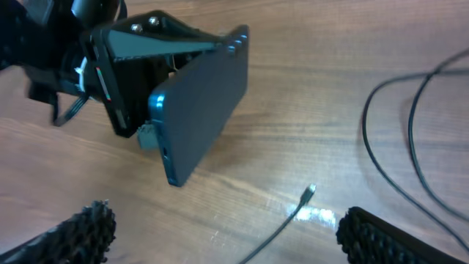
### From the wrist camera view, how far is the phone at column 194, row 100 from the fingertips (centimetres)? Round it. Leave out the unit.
8

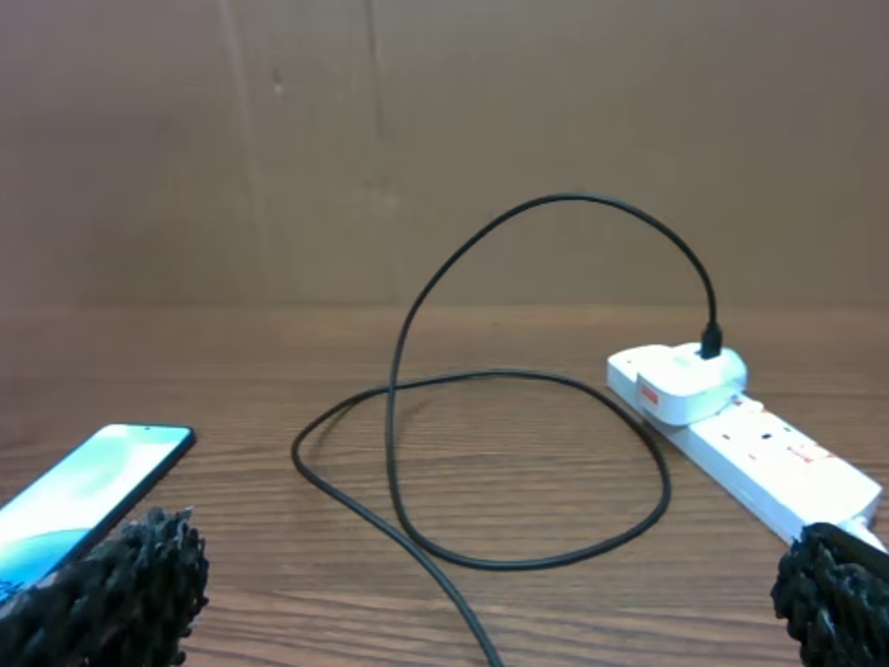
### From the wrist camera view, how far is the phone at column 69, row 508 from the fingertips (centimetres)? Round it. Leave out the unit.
38

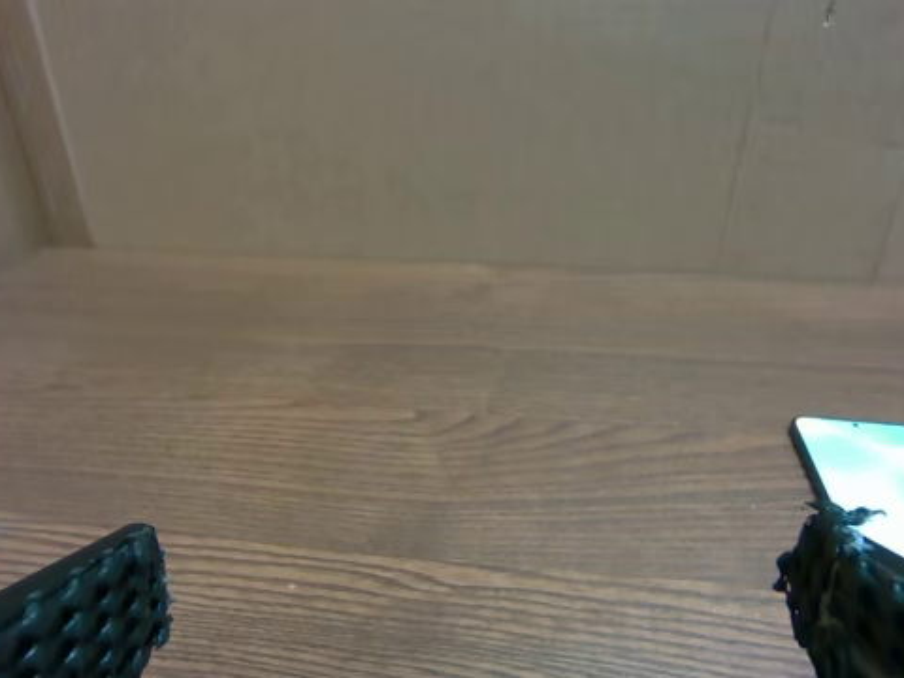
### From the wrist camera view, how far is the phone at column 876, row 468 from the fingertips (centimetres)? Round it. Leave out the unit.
35

